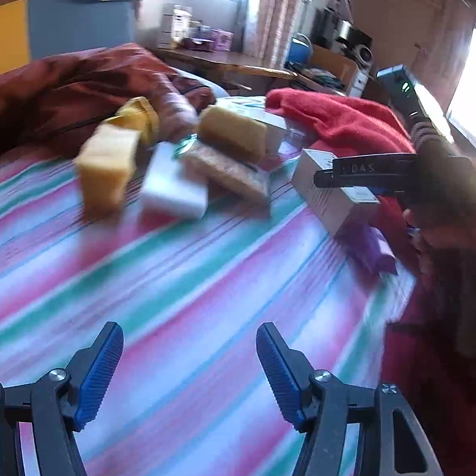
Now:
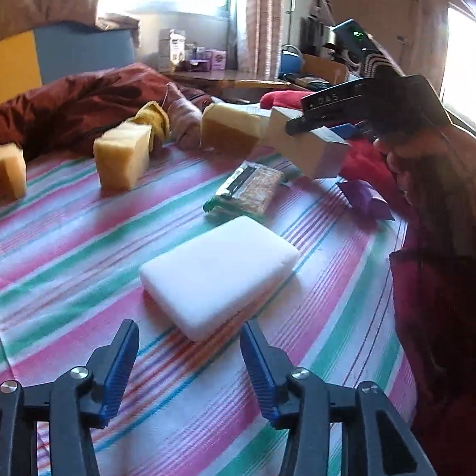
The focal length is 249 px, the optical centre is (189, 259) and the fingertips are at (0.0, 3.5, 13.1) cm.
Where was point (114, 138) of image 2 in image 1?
[99, 153]
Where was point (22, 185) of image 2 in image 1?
out of view
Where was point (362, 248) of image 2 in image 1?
[358, 315]
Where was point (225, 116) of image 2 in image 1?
[226, 125]
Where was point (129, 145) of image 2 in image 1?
[118, 165]
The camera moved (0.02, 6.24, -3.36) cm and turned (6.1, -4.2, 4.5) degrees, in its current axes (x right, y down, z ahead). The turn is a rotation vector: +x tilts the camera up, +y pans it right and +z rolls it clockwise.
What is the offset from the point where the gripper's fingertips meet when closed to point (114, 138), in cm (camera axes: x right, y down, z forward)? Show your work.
In image 1: (99, 153)
Lens distortion: too large to triangulate
Depth by eye ~ 21.5 cm
Right of the camera ~ -7.3 cm
Down from the camera ~ -11.8 cm
Offset = (right, down, depth) - fingertips = (-7.3, -11.8, 21.5) - (0.0, 3.5, 13.1) = (-7.3, -15.3, 8.4) cm
Would closing now pinch that exact spot? no
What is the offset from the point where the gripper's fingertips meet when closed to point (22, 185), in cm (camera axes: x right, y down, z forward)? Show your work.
In image 1: out of view, so can't triangulate
Depth by eye ~ 23.9 cm
Right of the camera ~ -19.8 cm
Down from the camera ~ -8.8 cm
Offset = (right, down, depth) - fingertips = (-19.8, -8.8, 23.9) - (0.0, 3.5, 13.1) = (-19.8, -12.3, 10.8) cm
Would closing now pinch that exact spot? no
